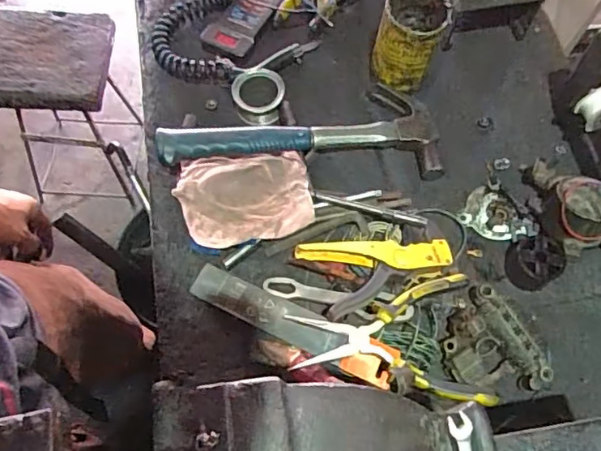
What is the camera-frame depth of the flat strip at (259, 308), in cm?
56.2
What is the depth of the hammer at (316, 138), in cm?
64.8
